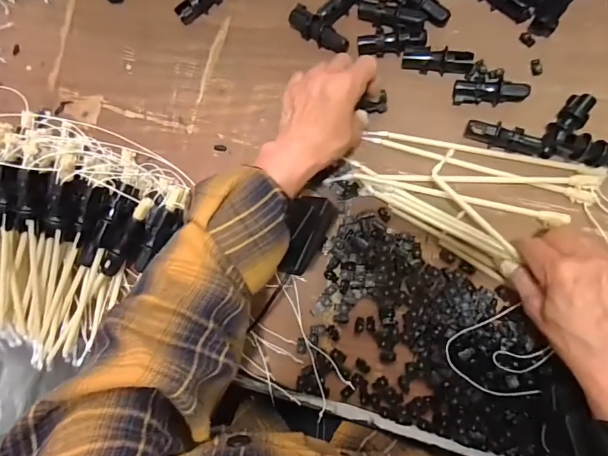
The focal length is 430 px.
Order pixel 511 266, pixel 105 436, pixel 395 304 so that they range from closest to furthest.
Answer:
pixel 105 436
pixel 511 266
pixel 395 304

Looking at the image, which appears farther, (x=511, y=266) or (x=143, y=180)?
(x=143, y=180)

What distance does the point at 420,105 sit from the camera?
0.447 metres

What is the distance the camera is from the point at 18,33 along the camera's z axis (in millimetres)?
500

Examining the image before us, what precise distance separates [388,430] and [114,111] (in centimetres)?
44.1

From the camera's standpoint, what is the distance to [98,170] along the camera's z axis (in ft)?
1.312

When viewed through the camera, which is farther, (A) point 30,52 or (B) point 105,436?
(A) point 30,52

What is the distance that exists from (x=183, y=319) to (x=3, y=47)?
43.5 centimetres

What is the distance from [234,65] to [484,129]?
26.7cm

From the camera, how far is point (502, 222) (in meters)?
0.413

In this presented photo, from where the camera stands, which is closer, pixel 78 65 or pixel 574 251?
pixel 574 251

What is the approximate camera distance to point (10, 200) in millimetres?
384

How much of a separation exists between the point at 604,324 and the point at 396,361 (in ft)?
0.581

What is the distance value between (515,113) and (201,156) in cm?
32.3

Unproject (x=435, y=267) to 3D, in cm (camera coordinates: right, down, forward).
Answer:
(12.8, 3.9, 41.5)

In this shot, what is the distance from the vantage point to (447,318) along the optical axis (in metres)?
0.407

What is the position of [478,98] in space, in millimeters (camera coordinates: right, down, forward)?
(167, -124, 408)

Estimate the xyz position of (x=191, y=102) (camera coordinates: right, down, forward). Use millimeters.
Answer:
(-124, -137, 468)

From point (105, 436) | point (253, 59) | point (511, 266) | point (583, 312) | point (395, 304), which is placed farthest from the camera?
point (253, 59)

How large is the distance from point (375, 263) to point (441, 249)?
0.065 meters

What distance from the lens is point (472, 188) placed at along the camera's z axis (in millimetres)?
423

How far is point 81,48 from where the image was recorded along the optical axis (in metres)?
0.490

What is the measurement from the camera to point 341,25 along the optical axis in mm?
451
